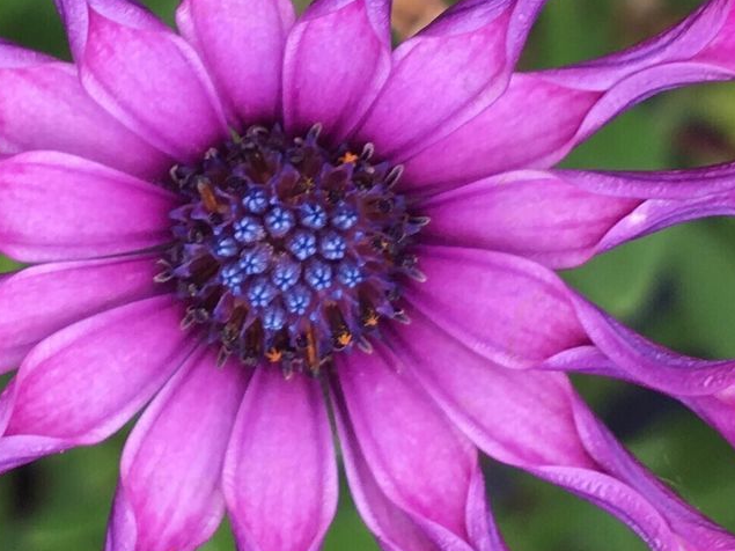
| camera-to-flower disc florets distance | 11 cm. |
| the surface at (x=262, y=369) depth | 11 cm. |
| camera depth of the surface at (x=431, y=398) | 11 cm. |
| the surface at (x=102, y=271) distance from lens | 11 cm. |
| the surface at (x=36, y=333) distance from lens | 11 cm. |
